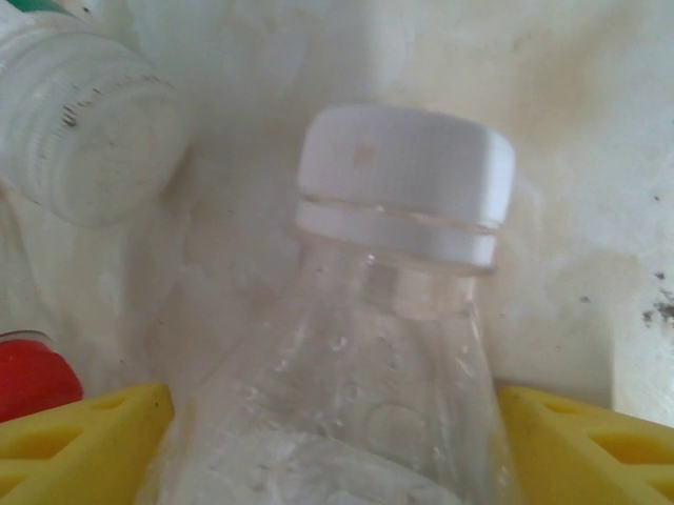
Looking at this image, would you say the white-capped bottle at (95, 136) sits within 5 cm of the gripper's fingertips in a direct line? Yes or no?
no
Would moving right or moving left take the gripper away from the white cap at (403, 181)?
left
